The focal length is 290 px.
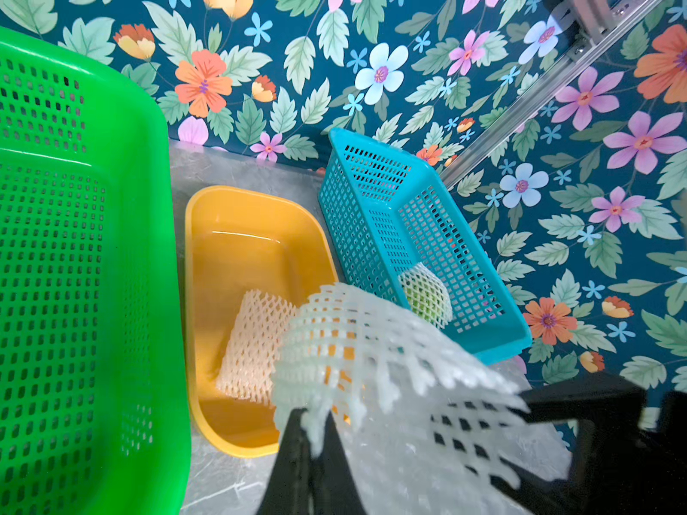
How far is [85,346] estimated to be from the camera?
213 mm

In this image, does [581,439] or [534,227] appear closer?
[581,439]

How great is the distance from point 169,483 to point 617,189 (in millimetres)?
738

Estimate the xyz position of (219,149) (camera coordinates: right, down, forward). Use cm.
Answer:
(-20.1, -16.1, 44.3)

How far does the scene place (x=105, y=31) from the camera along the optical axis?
286mm

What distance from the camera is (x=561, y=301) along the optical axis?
0.621m

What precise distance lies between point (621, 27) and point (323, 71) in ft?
1.615

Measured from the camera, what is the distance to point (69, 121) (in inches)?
10.01

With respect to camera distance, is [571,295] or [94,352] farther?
[571,295]

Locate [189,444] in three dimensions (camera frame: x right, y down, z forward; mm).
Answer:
(-87, 99, 153)

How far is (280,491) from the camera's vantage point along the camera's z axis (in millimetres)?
59

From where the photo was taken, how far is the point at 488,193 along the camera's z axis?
2.335 feet

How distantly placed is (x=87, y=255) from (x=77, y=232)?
25 millimetres

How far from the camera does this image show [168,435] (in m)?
0.147

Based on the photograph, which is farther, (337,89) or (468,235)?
(468,235)

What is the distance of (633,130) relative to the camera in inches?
21.19

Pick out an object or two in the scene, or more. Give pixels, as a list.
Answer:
- whitish foam net [363,338]

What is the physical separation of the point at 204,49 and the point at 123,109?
13.6cm
